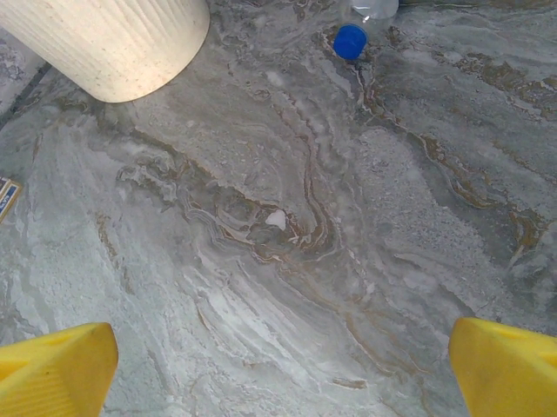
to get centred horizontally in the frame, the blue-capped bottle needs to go left.
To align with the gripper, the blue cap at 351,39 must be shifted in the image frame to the left.
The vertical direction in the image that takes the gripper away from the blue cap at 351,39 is down.
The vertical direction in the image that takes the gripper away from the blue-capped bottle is down.
